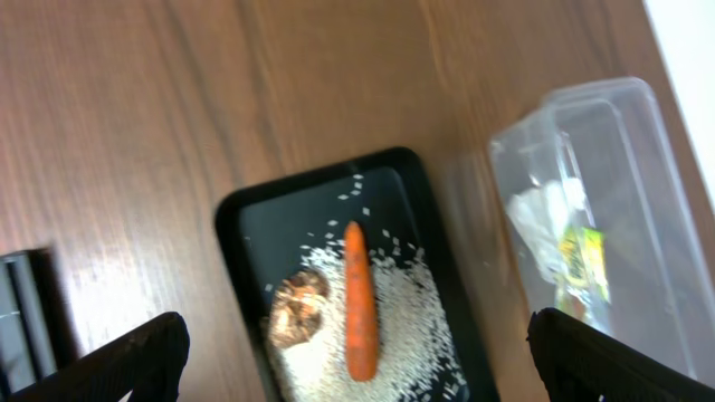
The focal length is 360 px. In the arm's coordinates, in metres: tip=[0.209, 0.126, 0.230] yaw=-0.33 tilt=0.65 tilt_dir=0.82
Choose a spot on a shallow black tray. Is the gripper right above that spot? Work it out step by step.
Shallow black tray: pixel (269, 213)
Going straight down, the gripper lands at: (277, 271)
Offset right in the picture: about -0.009 m
Offset up in the picture: about 0.051 m
Picture right, in the arm's axes = (cos(yaw), sin(yaw)) = (cos(-0.33), sin(-0.33)) = (0.946, -0.324)
Picture up, in the arm's axes = (-sin(yaw), cos(yaw)) = (0.324, 0.946)
Move = offset right * picture right + offset up * picture up = -0.009 * (0.946, -0.324) + 0.051 * (0.324, 0.946) = (0.008, 0.051) m
Target = tip + move = (0.209, 0.126) + (0.008, 0.051) = (0.217, 0.177) m
Distance to move = sqrt(0.008^2 + 0.051^2) = 0.052 m
Lined up (within 0.02 m)? 0.052 >= 0.02, so no
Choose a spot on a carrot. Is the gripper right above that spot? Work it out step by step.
Carrot: pixel (361, 325)
Going straight down, the gripper lands at: (277, 271)
Offset right in the picture: about 0.070 m
Offset up in the picture: about -0.045 m
Picture right, in the arm's axes = (cos(yaw), sin(yaw)) = (cos(-0.33), sin(-0.33)) = (0.946, -0.324)
Picture up, in the arm's axes = (-sin(yaw), cos(yaw)) = (0.324, 0.946)
Move = offset right * picture right + offset up * picture up = 0.070 * (0.946, -0.324) + (-0.045) * (0.324, 0.946) = (0.052, -0.065) m
Target = tip + move = (0.209, 0.126) + (0.052, -0.065) = (0.261, 0.061) m
Distance to move = sqrt(0.052^2 + (-0.065)^2) = 0.083 m
Lined up (within 0.02 m)? 0.083 >= 0.02, so no
